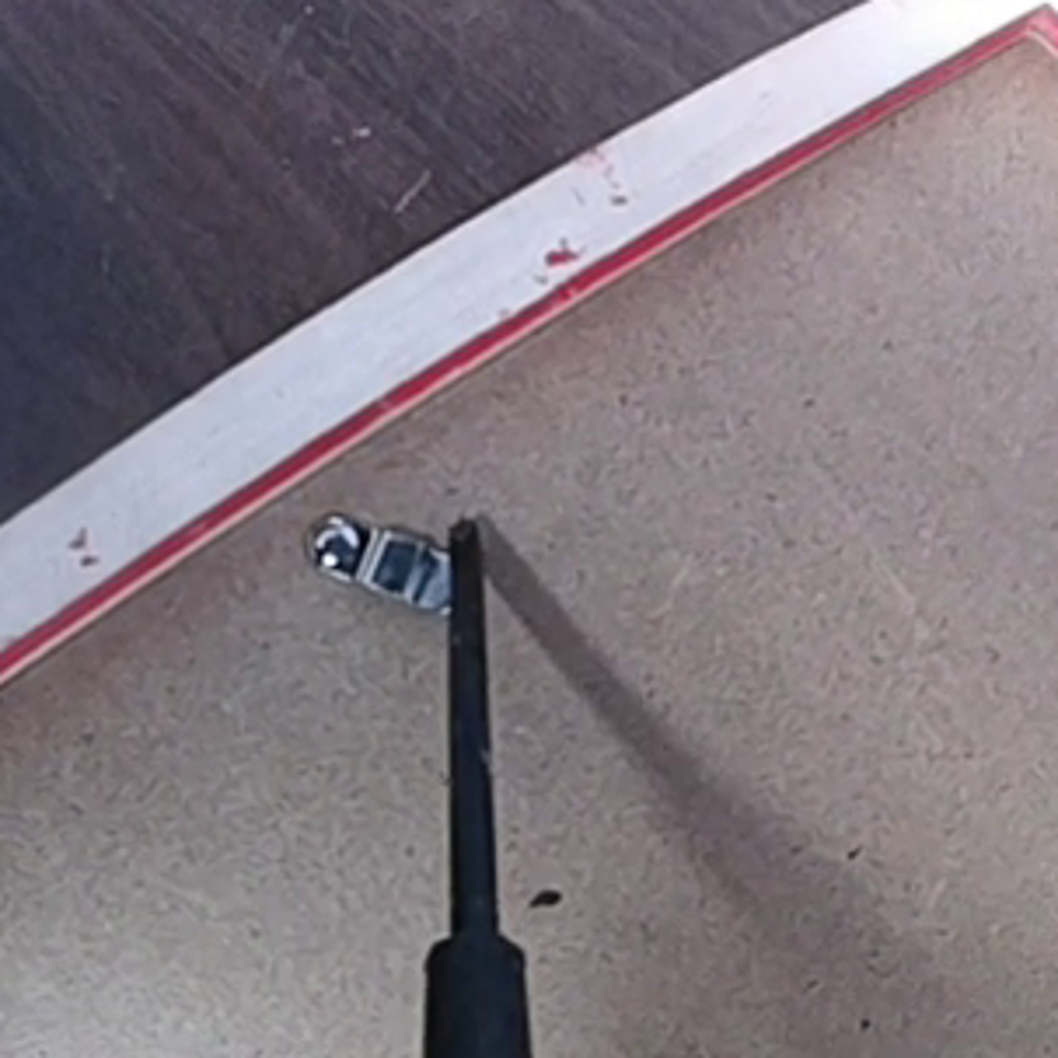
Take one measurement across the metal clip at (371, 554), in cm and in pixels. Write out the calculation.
Physical span ≈ 1.9 cm
Edge pixels: (313, 532), (447, 583)
Span in the image = √((447 - 313)² + (583 - 532)²) = 143 px
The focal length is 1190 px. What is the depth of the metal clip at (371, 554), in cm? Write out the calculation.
Distance = focal length × physical span / span in the image = 1190 × 1.9 / 143 = 15.8 cm
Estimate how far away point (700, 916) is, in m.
0.144
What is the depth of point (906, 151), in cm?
16.7
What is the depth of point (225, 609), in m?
0.158
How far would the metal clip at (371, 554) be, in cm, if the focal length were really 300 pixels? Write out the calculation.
Distance = focal length × physical span / span in the image = 300 × 1.9 / 143 = 4.0 cm
